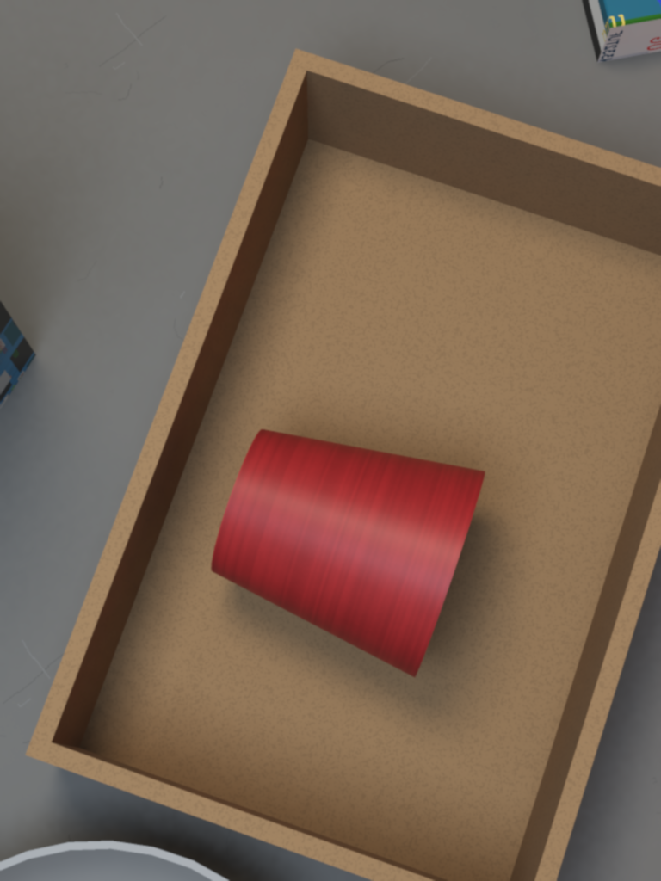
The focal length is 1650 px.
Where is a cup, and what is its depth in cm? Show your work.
Pixel: (349, 539)
Edges: (229, 500), (452, 575)
Size in pixels = sqrt((452 - 229)^2 + (575 - 500)^2) = 235 px
True size ≈ 9.0 cm
Depth = focal length * true size / size in pixels = 1650 * 9.0 / 235 = 63.2 cm
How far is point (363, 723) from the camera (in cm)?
68.6
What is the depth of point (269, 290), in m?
0.72
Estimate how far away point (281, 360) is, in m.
0.72
